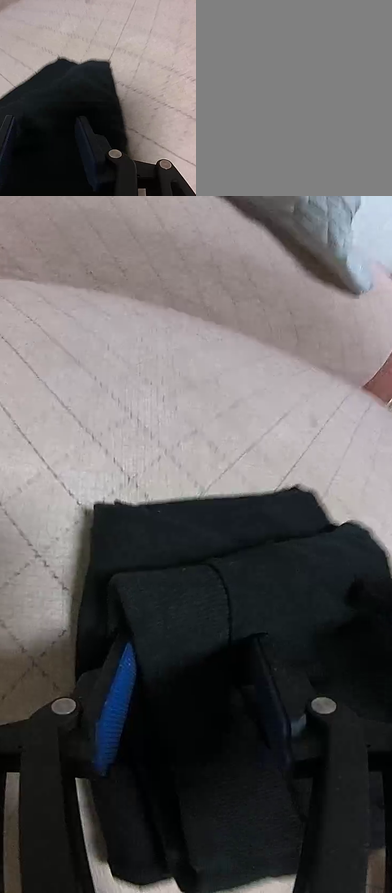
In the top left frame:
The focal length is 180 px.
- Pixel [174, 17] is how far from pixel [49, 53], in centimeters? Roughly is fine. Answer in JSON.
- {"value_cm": 17}
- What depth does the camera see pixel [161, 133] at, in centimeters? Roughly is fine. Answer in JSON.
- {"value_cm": 15}
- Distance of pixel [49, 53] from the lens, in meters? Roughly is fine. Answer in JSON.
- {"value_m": 0.22}
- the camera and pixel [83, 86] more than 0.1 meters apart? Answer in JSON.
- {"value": true}
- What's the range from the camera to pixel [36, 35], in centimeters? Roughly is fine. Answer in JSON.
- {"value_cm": 25}
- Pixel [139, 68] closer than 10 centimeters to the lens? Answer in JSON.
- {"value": false}
